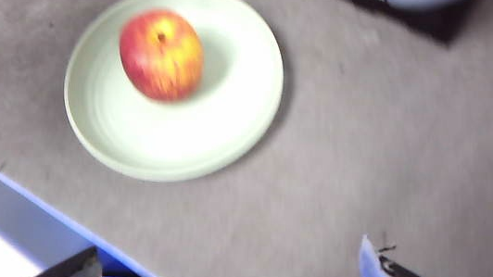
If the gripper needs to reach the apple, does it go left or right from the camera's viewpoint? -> left
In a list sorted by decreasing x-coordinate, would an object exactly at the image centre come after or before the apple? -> before
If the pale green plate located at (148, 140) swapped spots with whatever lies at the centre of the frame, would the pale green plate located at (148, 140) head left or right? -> right
